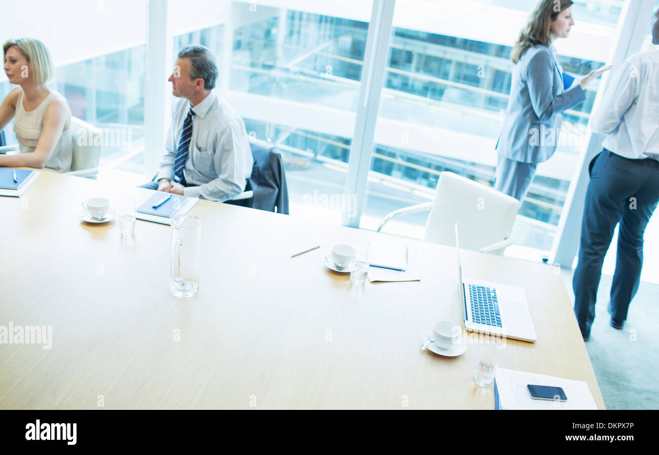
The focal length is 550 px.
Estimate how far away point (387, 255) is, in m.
2.15
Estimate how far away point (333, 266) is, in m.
2.02
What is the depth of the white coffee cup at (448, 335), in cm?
162.7
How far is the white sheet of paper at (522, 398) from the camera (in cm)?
149.8
